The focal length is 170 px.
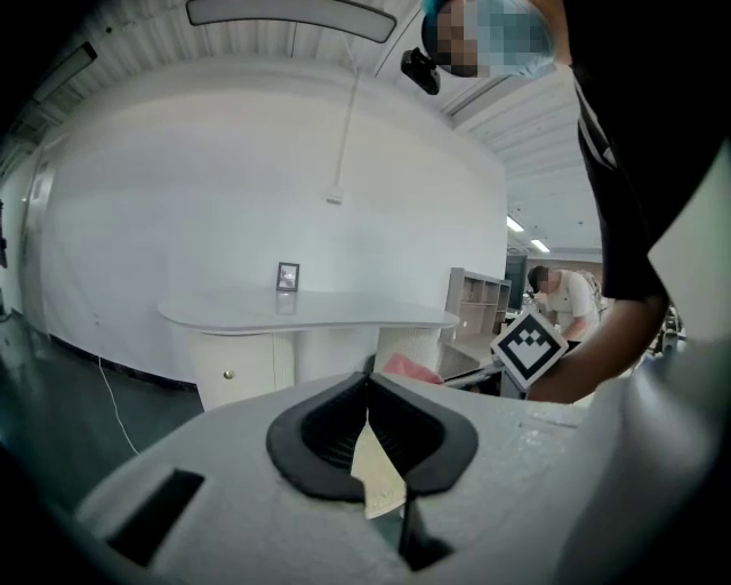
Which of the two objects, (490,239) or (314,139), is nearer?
(314,139)

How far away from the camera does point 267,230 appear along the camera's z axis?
83.7 cm

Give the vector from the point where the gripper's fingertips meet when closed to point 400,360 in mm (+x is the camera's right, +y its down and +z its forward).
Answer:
(50, 63, 154)

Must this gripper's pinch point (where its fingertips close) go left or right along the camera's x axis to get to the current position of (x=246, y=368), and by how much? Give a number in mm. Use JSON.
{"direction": "left", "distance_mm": 348}

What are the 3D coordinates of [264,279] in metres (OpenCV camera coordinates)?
(-0.545, -0.049, 0.861)

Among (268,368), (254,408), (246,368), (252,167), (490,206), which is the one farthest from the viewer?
(490,206)

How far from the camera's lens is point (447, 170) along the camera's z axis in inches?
48.46

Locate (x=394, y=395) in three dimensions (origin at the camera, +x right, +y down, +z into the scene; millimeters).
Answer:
(15, 55, 79)

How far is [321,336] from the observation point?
1.013m

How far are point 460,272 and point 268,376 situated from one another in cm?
137.9

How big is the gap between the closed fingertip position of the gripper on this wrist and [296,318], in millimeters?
407

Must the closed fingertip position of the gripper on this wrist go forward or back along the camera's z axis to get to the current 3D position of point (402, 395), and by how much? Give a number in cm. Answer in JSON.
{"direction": "back", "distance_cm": 3.3}

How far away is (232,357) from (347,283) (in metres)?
0.732

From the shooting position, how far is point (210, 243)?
728 millimetres

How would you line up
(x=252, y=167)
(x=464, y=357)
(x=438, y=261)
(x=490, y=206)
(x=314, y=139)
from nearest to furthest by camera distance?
(x=252, y=167) < (x=314, y=139) < (x=464, y=357) < (x=438, y=261) < (x=490, y=206)

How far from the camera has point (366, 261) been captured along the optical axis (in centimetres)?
106.2

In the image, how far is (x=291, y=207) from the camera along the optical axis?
0.868 metres

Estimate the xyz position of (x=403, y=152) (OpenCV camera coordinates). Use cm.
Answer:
(29.1, -101.1, 106.8)

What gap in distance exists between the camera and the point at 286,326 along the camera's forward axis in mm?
409

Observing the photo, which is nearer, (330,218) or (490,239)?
(330,218)

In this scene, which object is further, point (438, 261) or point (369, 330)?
point (438, 261)

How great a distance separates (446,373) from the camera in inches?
50.03

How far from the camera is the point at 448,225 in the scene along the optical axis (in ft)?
4.200

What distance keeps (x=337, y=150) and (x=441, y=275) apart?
1.168 meters

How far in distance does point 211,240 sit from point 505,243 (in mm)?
2636

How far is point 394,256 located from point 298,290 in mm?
645

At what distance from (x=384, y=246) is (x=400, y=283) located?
0.281 m
